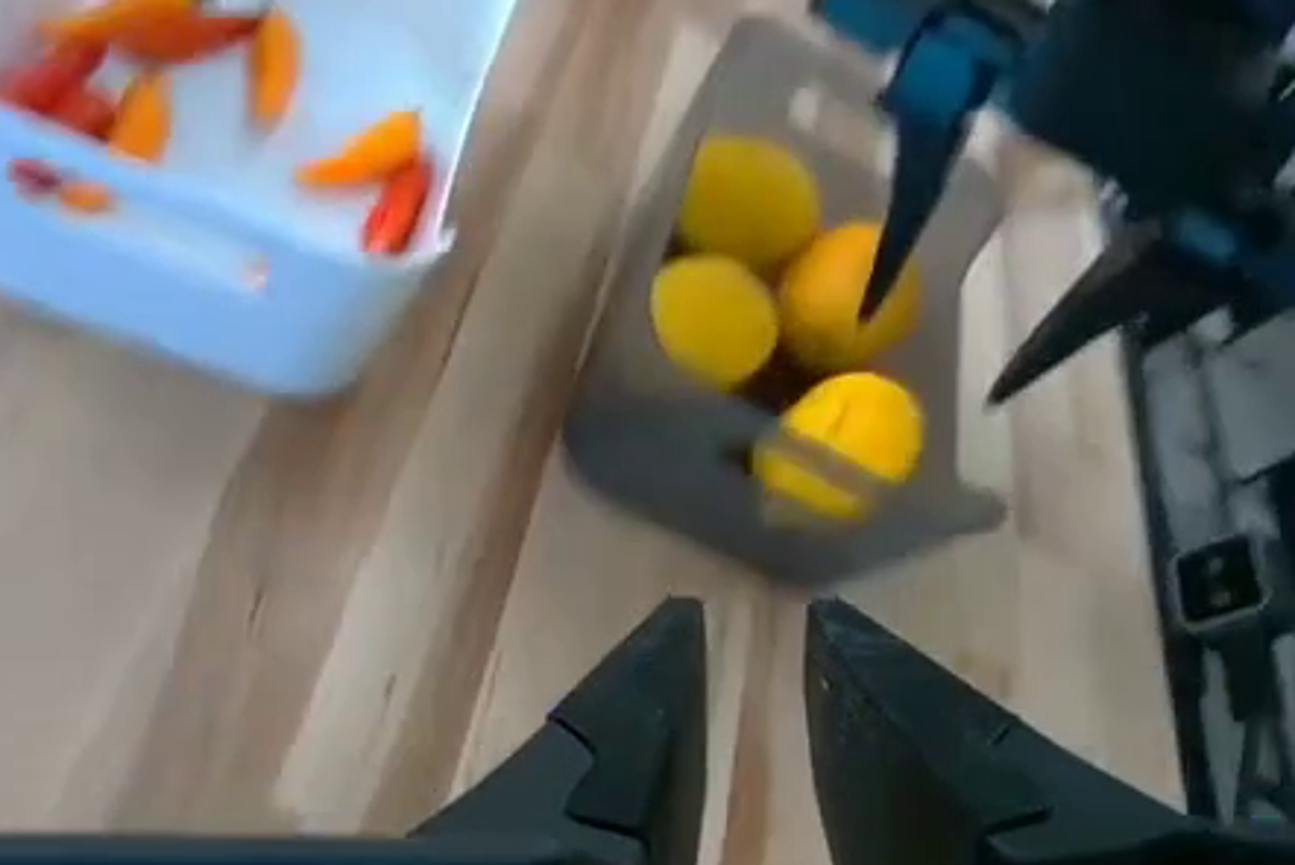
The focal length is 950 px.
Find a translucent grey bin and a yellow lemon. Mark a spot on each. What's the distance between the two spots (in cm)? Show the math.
Translucent grey bin: at (660, 432), depth: about 30.2 cm
Yellow lemon: at (713, 303), depth: about 33.6 cm
Offset in the image plane: about 5.1 cm
Depth offset = 33.6 - 30.2 = 3.4 cm
Total distance = sqrt(offset in the image plane^2 + depth offset^2) = sqrt(5.1^2 + 3.4^2) = 6.1 cm
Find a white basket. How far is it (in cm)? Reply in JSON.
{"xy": [224, 274], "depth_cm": 23.9}
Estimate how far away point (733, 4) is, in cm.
52.9
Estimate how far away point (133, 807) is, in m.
0.23
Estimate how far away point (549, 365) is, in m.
0.35
